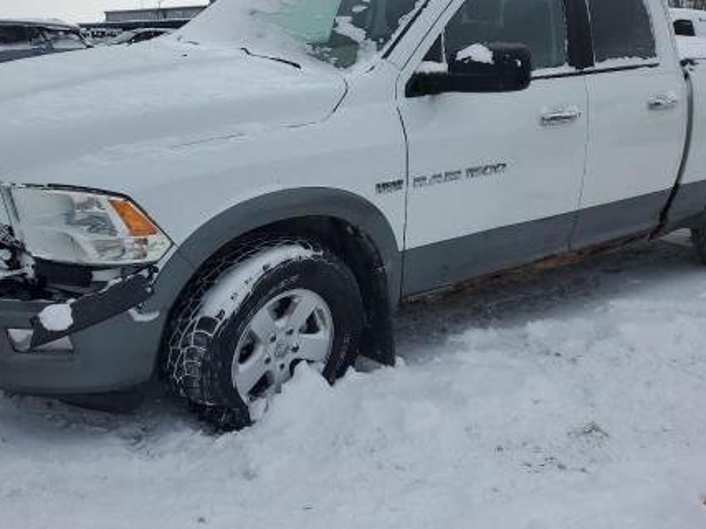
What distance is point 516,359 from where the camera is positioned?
371 centimetres

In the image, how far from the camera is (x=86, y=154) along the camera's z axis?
2539 millimetres

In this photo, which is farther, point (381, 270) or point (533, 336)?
point (533, 336)

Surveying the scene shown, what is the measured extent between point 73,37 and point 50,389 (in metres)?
12.5

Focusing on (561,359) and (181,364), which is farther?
(561,359)

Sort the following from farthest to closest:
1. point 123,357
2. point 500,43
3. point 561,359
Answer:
point 561,359 > point 500,43 > point 123,357

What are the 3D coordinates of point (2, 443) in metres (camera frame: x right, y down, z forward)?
(-1.25, 0.64, 2.94)

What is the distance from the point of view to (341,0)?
3.63 metres

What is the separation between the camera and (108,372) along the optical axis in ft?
8.76

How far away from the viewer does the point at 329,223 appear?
3.20 metres

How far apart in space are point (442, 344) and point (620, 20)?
1855mm

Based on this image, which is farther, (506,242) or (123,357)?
(506,242)

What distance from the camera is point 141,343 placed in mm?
2686

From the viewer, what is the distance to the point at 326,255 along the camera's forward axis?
120 inches

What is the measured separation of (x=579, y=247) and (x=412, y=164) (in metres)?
1.31

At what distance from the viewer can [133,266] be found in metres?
2.60

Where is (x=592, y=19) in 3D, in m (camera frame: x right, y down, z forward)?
(1.16, -1.19, 3.91)

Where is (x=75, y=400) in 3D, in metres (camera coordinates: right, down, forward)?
(-0.93, 0.46, 2.76)

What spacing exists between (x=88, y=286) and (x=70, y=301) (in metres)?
0.08

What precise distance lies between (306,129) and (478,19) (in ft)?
3.54

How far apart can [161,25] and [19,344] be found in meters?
18.1

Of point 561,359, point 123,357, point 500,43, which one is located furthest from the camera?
point 561,359

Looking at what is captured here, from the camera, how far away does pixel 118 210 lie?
8.29 feet
